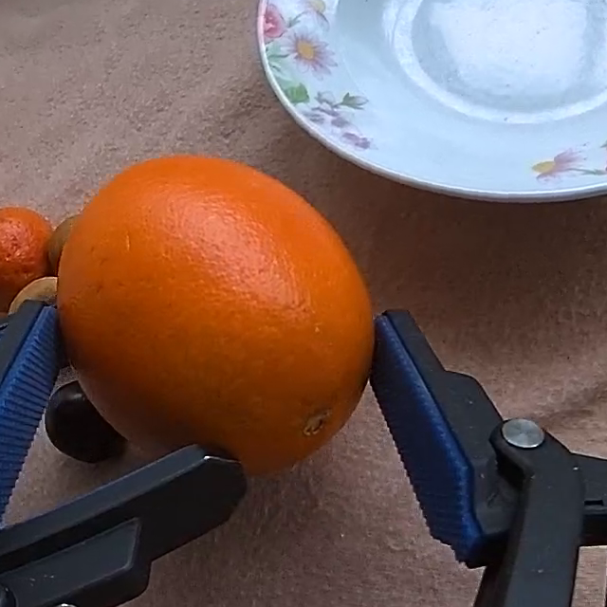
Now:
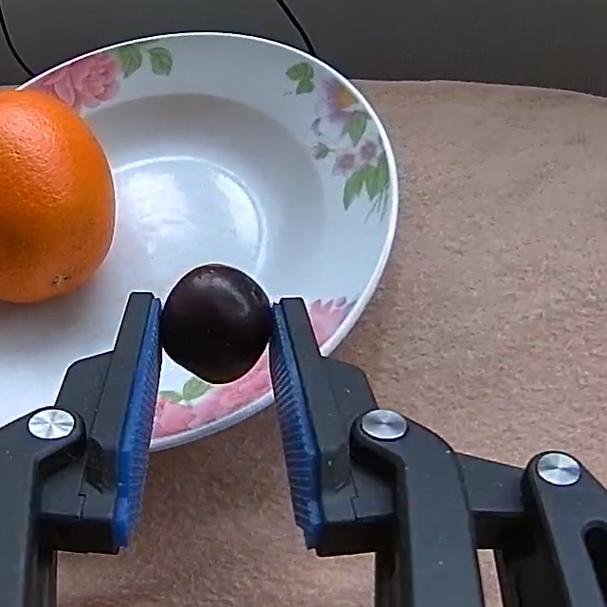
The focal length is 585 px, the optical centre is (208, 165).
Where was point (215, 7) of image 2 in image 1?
out of view
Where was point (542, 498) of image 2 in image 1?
on the gripper
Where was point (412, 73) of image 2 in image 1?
out of view
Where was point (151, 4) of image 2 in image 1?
out of view
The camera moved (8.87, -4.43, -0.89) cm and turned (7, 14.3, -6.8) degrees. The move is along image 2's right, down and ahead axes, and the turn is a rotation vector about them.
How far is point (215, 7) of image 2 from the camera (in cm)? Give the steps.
Match in image 1: out of view, so can't triangulate
Estimated depth ≈ 39.9 cm
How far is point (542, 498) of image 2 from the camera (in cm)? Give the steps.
Match in image 1: it moves with the camera, so can't triangulate
Estimated depth ≈ 5.9 cm
